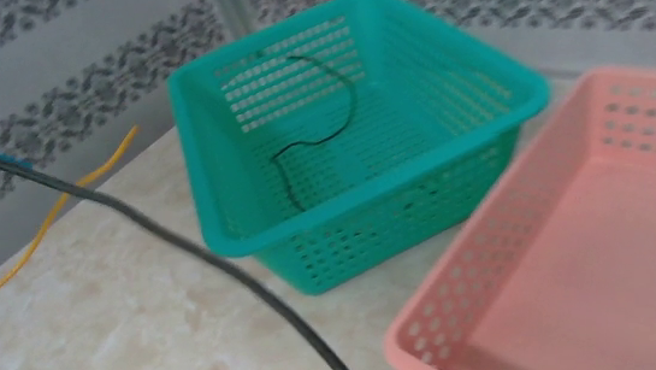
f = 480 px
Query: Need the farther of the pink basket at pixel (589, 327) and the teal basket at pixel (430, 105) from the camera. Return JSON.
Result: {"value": "teal basket"}
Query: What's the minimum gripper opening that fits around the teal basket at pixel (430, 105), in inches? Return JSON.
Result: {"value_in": 10}
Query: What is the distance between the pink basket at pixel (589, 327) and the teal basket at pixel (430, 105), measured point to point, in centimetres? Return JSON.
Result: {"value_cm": 29}
